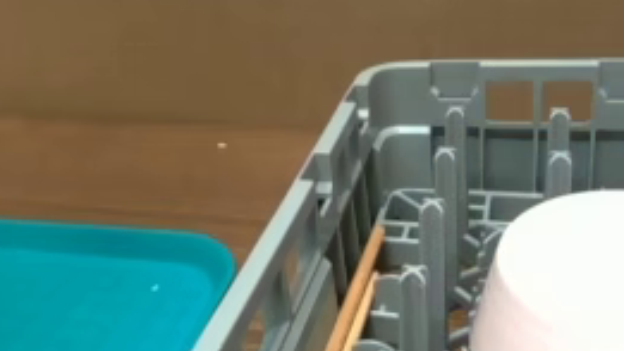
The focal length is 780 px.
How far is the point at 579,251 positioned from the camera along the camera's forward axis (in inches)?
11.47

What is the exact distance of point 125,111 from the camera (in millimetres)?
725

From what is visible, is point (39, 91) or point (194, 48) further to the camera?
point (39, 91)

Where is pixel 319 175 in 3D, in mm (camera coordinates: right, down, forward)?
(2, 0, 371)

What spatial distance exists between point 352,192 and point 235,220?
0.464 feet

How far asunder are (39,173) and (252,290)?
41.8 cm

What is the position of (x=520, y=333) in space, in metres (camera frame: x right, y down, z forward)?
(0.072, 0.055, 0.281)

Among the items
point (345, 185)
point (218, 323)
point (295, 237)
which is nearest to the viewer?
point (218, 323)

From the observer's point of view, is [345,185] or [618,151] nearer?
[345,185]

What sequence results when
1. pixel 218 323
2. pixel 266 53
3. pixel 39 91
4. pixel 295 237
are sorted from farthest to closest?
1. pixel 39 91
2. pixel 266 53
3. pixel 295 237
4. pixel 218 323

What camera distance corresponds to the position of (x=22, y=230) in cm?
51.4

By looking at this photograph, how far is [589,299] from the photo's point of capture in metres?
0.269

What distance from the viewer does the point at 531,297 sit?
278 mm

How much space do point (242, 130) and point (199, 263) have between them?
227mm

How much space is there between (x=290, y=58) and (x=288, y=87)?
0.085 feet

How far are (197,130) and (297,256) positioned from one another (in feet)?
1.198

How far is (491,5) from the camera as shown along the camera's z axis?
0.578 meters

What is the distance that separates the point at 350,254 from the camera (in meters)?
0.416

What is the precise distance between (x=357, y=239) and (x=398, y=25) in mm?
239

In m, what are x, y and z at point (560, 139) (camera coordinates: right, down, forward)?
(0.143, -0.021, 0.467)

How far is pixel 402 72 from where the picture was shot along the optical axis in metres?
0.476

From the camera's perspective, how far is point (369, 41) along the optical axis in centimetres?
61.8

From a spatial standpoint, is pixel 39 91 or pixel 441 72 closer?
pixel 441 72
